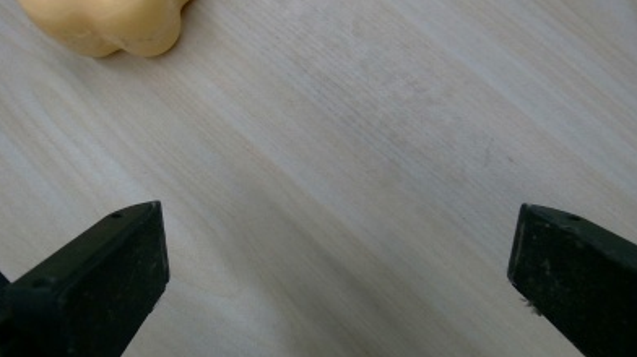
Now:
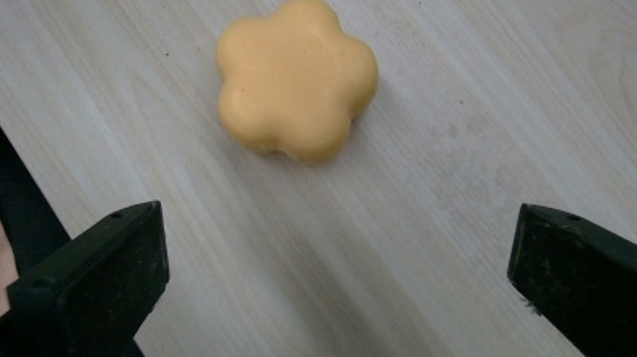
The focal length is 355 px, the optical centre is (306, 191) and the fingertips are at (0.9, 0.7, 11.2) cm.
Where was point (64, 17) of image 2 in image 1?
out of view
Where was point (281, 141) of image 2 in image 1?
[92, 21]
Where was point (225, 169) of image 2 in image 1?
[71, 84]
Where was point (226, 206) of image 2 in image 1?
[80, 122]
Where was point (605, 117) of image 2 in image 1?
out of view
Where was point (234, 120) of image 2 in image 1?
[32, 6]
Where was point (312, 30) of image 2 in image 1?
out of view
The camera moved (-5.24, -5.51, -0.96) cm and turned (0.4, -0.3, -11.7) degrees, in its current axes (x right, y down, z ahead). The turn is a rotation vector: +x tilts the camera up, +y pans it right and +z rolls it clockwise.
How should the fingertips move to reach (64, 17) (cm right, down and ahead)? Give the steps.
Same point in image 1: out of view, so can't triangulate
Depth ≈ 17.5 cm
Right of the camera ≈ -12.1 cm
Down from the camera ≈ -8.7 cm
From the fingertips = (right, down, depth) - fingertips = (-12.1, -8.7, 17.5) - (0.9, 0.7, 11.2) = (-13.0, -9.4, 6.3) cm
Between the fingers? no
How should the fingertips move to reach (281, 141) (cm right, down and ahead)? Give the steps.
Same point in image 1: (92, 21)
Lens distortion: small
With the camera's turn undone = (92, 21) rotated by (-0.4, 0.3, 11.7) degrees = (134, -15)
Disparity in y = -15 - 141 = -156 px
Pixels from centre = -15 - 191 = -206 px
Depth = (focal length × move down - pixels from centre × move ahead) / disparity = (355 × (-5.51) - (-206) × (-0.96)) / (-156) = (-1956.05 - 197.76) / (-156) = -2153.81 / (-156) = 13.8 cm
Right of the camera = (x - centre x) × depth / focal length = (281 - 306) × 13.8 / 355 = -1.0 cm
Down from the camera = (y - centre y) × depth / focal length = (141 - 191) × 13.8 / 355 = -1.9 cm
From the fingertips = (right, down, depth) - fingertips = (-1.0, -1.9, 13.8) - (0.9, 0.7, 11.2) = (-1.9, -2.6, 2.6) cm
Between the fingers? no
